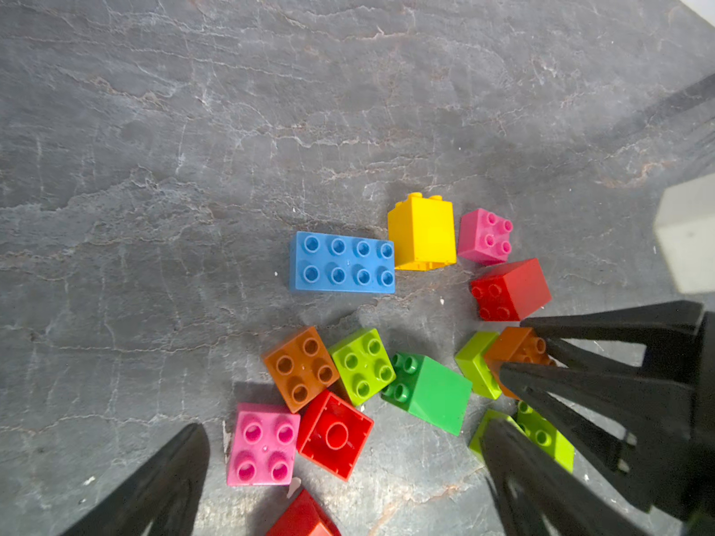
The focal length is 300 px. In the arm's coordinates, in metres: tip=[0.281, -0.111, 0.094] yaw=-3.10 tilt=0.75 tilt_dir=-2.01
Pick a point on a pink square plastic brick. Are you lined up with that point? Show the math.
Pink square plastic brick: at (269, 425)
Where the gripper would land if lowered vertically: (292, 396)
Gap right in the picture ≈ -0.011 m
Gap up in the picture ≈ -0.014 m
Picture right, in the arm's axes = (cos(yaw), sin(yaw)) = (cos(-3.10), sin(-3.10)) = (-0.999, -0.042)
Picture up, in the arm's axes = (-sin(yaw), cos(yaw)) = (0.042, -0.999)
Move = gap right × picture right + gap up × picture up = -0.011 × (-0.999, -0.042) + (-0.014) × (0.042, -0.999) = (0.010, 0.014) m
New position = tip + move = (0.281, -0.111) + (0.010, 0.014) = (0.291, -0.097) m
Length of the move = √(0.010² + 0.014²) = 0.017 m
Lined up (within 0.02 m)? 0.017 < 0.02, so yes
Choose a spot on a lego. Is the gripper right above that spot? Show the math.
Lego: at (421, 222)
Where the gripper would land if lowered vertically: (292, 396)
Gap right in the picture ≈ 0.076 m
Gap up in the picture ≈ 0.093 m
Picture right, in the arm's axes = (cos(yaw), sin(yaw)) = (cos(-3.10), sin(-3.10)) = (-0.999, -0.042)
Picture up, in the arm's axes = (-sin(yaw), cos(yaw)) = (0.042, -0.999)
Move = gap right × picture right + gap up × picture up = 0.076 × (-0.999, -0.042) + 0.093 × (0.042, -0.999) = (-0.072, -0.096) m
New position = tip + move = (0.281, -0.111) + (-0.072, -0.096) = (0.209, -0.207) m
Length of the move = √((-0.072)² + (-0.096)²) = 0.120 m
Lined up (within 0.02 m)? 0.120 ≥ 0.02, so no
